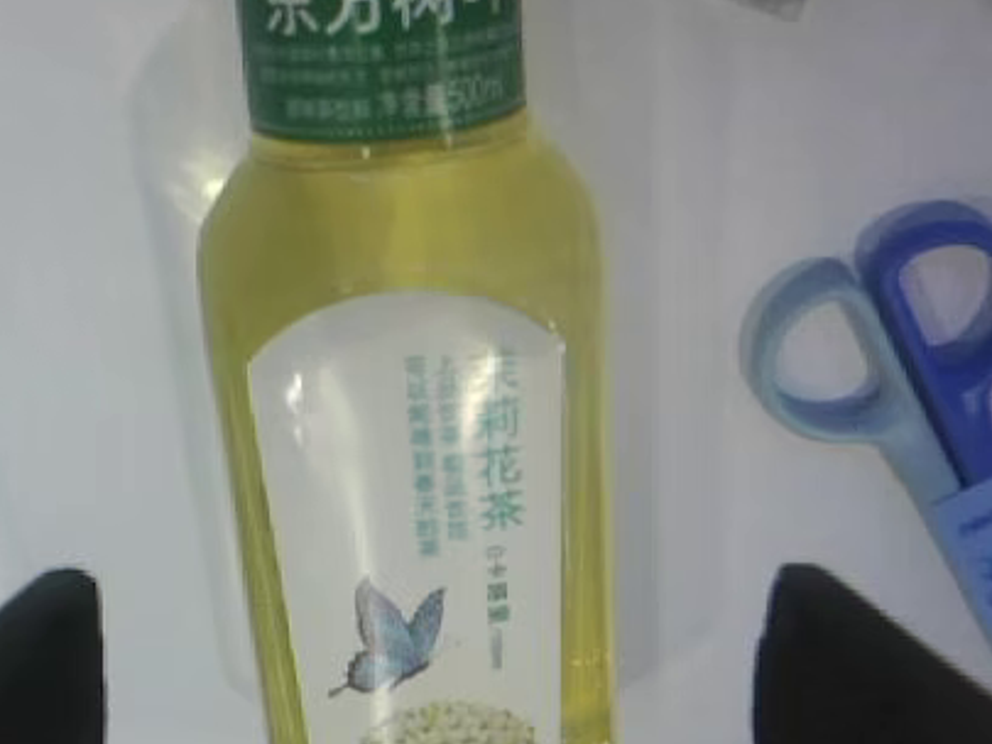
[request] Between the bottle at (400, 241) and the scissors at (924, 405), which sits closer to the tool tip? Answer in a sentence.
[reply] Pretty sure it's the bottle.
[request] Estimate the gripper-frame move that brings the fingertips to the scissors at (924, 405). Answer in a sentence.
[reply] Move the gripper 9.5 cm right, 2.2 cm down and 11.0 cm forward.
